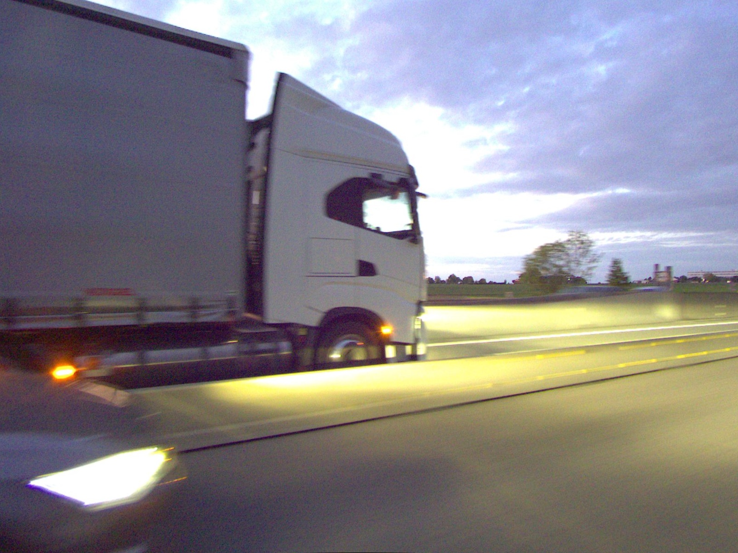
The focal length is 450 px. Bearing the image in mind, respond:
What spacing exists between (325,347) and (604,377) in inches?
177

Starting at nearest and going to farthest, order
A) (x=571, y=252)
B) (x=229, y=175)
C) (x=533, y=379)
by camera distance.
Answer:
(x=229, y=175)
(x=533, y=379)
(x=571, y=252)

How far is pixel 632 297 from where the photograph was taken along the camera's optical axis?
17039 millimetres

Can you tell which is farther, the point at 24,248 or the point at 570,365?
the point at 570,365

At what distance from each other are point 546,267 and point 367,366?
4685 centimetres

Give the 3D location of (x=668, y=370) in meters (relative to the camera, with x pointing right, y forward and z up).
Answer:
(5.14, 7.86, -1.56)

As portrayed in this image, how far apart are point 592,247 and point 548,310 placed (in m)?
44.1

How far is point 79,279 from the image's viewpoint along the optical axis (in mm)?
4332

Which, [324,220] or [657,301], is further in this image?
[657,301]

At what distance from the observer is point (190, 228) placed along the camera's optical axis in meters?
4.89

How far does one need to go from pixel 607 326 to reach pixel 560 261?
39.7 metres

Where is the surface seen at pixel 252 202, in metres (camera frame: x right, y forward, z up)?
(-1.36, 5.26, 0.82)

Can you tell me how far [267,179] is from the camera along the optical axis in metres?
5.30

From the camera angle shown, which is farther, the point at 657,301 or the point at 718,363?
the point at 657,301

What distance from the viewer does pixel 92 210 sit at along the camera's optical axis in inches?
172

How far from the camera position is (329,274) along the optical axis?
5698mm

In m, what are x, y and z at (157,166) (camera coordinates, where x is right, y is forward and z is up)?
(-2.22, 4.73, 1.11)

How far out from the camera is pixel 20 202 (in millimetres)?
4082

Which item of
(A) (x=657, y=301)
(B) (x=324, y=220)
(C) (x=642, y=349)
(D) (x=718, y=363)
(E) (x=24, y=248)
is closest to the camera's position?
(E) (x=24, y=248)

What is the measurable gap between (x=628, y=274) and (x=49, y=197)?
206ft

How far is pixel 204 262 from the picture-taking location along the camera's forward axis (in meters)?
4.97

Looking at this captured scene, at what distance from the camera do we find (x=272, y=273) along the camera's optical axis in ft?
17.7

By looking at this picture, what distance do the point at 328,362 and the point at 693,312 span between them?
19.4 m
